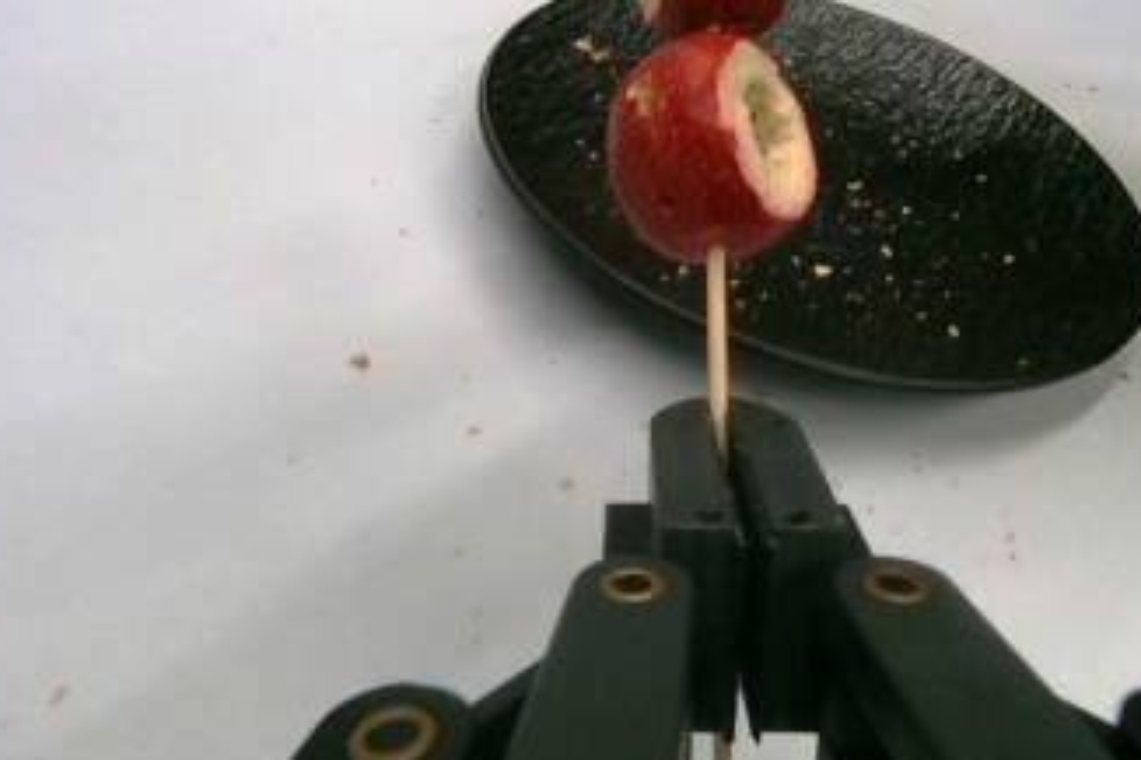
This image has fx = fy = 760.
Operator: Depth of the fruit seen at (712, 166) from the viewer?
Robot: 3.3in or so.
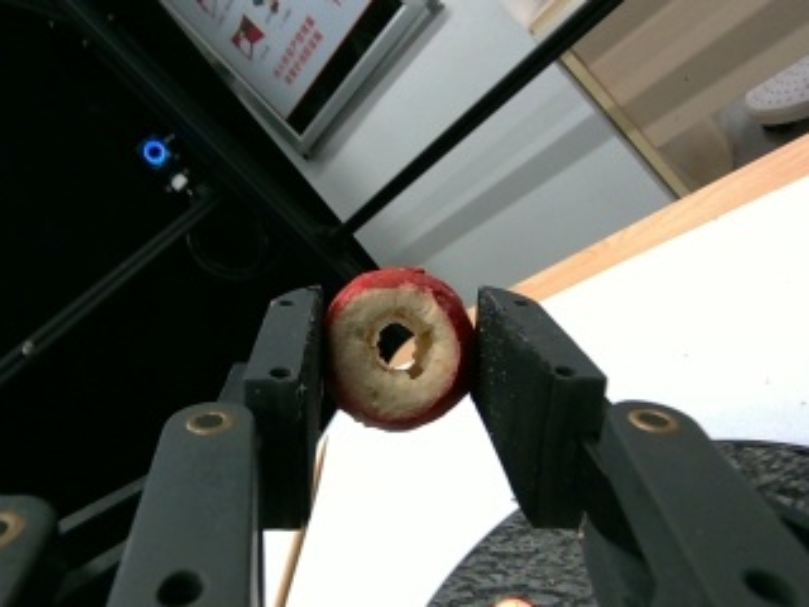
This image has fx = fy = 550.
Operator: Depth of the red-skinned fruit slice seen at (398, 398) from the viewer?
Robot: 4.1in or so.
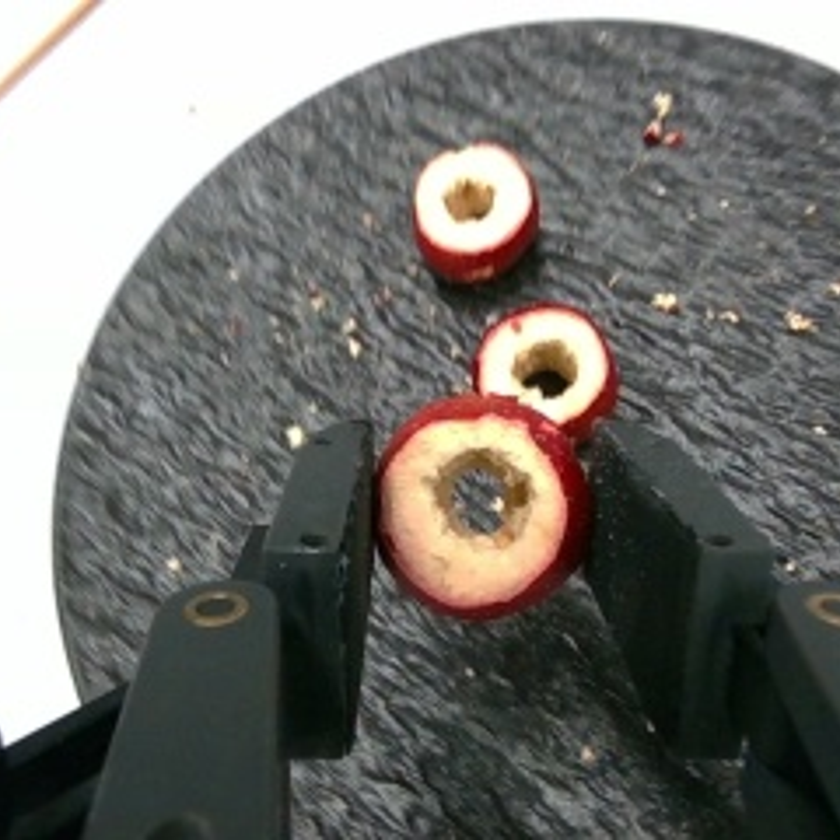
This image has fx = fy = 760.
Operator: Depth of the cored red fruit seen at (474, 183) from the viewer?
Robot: 6.7in or so.
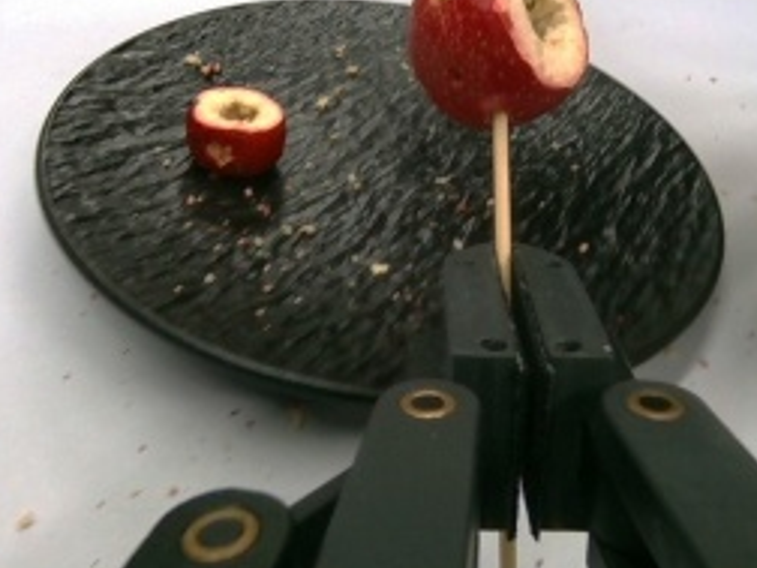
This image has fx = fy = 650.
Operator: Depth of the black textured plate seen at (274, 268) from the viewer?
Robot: 6.7in or so.
